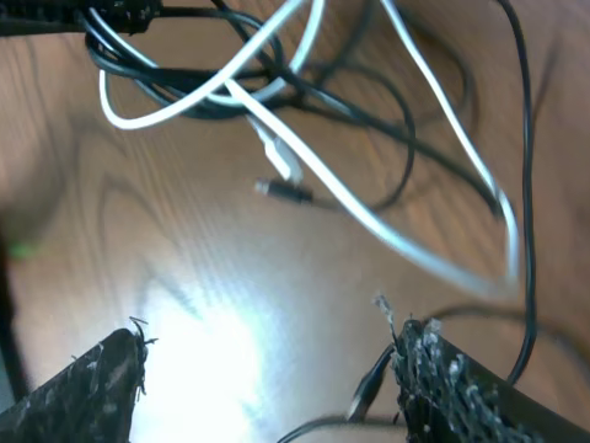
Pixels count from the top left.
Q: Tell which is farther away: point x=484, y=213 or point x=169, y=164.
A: point x=169, y=164
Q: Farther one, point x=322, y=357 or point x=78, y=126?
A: point x=78, y=126
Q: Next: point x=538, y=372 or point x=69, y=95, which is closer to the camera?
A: point x=538, y=372
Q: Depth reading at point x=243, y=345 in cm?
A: 32.9
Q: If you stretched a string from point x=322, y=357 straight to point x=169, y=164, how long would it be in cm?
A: 23.1
